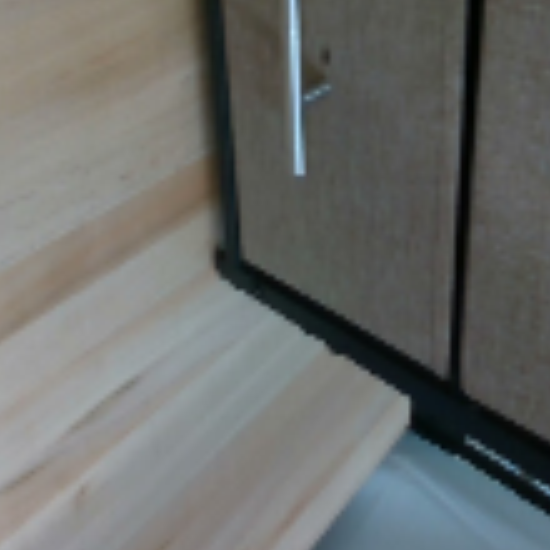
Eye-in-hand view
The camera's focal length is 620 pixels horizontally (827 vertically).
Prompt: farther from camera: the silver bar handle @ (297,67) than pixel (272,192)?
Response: no

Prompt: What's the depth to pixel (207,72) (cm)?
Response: 50.4cm

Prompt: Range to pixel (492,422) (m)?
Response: 0.370m

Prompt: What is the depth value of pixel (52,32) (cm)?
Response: 40.9cm

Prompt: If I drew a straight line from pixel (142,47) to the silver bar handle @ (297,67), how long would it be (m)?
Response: 0.126m

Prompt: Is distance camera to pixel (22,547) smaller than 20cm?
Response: no

